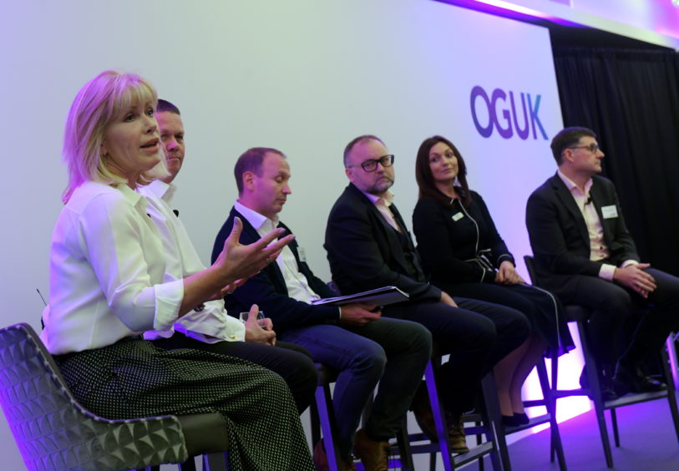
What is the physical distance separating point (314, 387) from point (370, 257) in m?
1.05

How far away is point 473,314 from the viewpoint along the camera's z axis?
11.1 ft

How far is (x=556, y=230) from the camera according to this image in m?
4.38

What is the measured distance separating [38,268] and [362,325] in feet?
3.91

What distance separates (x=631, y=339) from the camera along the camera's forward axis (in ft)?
14.0

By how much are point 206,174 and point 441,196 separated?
120 cm

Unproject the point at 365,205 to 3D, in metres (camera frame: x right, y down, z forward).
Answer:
(0.11, -0.13, 3.53)

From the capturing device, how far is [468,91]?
17.2ft

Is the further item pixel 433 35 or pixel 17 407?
pixel 433 35

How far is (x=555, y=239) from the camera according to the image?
4367 millimetres

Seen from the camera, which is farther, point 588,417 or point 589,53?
point 589,53

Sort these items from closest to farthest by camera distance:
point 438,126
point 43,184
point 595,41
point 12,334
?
point 12,334 < point 43,184 < point 438,126 < point 595,41

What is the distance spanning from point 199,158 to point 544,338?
1835 millimetres

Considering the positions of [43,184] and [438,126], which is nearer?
[43,184]

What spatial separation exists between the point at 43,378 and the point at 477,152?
3.96 m

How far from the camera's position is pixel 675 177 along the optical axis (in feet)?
24.7

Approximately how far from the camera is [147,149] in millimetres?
1897

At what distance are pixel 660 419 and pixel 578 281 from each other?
4.09 ft

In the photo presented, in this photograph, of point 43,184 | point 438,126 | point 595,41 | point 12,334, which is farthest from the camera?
point 595,41

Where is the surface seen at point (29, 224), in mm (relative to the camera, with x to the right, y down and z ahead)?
(-1090, -40, 2830)

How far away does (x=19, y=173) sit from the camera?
284 centimetres

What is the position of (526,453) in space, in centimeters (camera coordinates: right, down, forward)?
(104, 121, 447)

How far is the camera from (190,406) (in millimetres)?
1749
